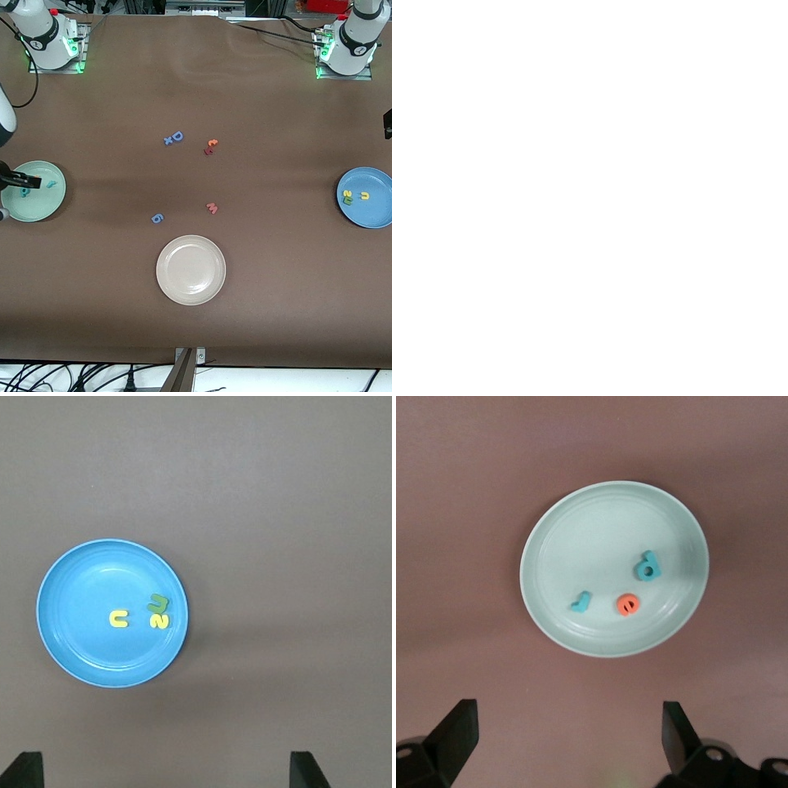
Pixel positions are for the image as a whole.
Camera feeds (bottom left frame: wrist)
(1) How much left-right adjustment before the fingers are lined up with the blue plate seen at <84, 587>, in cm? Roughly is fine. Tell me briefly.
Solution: Looks like 14 centimeters to the left.
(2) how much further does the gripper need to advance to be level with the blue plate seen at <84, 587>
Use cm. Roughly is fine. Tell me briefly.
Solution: The blue plate seen at <84, 587>: 40 centimeters.
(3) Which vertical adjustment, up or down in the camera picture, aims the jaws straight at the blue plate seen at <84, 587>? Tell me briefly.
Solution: In the picture, up.
